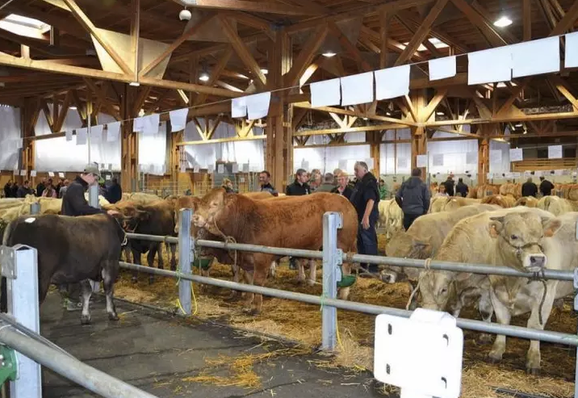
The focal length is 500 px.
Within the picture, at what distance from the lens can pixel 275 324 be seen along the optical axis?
5585 millimetres

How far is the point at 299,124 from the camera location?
90.2 feet

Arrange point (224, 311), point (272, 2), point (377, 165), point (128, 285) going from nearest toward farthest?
point (224, 311)
point (128, 285)
point (272, 2)
point (377, 165)

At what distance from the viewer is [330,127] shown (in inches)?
1199

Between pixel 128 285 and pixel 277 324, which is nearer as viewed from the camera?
pixel 277 324

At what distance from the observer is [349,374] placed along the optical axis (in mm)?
4107

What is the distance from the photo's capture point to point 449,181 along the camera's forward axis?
62.2 feet

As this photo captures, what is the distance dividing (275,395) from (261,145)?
3023 centimetres

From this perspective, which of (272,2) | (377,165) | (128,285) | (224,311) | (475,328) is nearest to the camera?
(475,328)

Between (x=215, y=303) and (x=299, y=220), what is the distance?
1570 millimetres

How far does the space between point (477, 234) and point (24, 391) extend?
477cm

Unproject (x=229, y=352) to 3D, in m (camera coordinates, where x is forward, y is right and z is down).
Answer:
(4.65, -0.55, 1.42)

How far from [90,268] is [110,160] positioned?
76.6 feet

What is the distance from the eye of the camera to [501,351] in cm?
462

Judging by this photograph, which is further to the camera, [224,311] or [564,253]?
[224,311]

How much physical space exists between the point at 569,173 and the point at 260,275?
2430 centimetres

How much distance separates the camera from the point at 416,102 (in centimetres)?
1843

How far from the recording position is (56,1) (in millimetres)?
9048

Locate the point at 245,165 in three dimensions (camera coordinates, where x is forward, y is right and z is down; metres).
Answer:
(18.36, -1.61, -1.21)

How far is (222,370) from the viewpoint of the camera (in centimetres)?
418

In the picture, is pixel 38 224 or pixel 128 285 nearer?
pixel 38 224

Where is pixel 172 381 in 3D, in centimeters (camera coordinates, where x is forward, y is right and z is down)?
(396, -92, 143)

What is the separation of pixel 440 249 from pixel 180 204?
3659 millimetres
